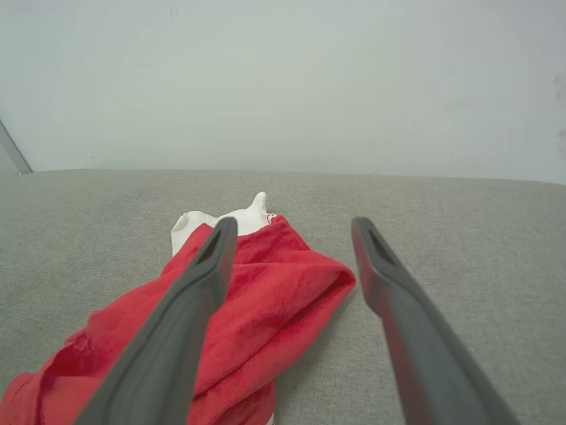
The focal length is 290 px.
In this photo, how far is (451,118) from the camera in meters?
0.537

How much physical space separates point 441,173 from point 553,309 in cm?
42.4

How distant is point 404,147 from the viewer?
0.589m

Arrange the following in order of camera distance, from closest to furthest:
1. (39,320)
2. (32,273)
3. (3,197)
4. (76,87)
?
(39,320) < (32,273) < (3,197) < (76,87)

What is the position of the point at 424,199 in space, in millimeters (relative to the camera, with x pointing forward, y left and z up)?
(376, -189, 18)

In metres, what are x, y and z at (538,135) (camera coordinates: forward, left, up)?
(0.514, -0.486, 0.146)

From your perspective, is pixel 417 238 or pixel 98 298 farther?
pixel 417 238

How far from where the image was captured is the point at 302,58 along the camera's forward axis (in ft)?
1.767

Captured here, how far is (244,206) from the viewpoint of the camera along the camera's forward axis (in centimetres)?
38.6

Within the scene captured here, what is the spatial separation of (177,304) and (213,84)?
62.4 centimetres

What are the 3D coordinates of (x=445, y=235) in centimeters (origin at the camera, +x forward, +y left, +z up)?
(31.1, -18.0, -2.6)

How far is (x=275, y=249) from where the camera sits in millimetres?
255

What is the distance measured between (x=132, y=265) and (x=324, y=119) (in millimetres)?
453

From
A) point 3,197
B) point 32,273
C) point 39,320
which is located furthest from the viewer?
point 3,197

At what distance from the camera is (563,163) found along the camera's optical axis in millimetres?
530

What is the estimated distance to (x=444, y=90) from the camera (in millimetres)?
512

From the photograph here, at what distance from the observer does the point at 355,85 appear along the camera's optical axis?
544mm

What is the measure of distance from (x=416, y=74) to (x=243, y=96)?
342 millimetres

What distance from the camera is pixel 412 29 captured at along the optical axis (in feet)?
1.552

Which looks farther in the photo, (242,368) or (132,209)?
(132,209)

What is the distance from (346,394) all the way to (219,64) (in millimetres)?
601

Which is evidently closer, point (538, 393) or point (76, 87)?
point (538, 393)

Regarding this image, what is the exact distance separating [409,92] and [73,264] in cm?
59.0
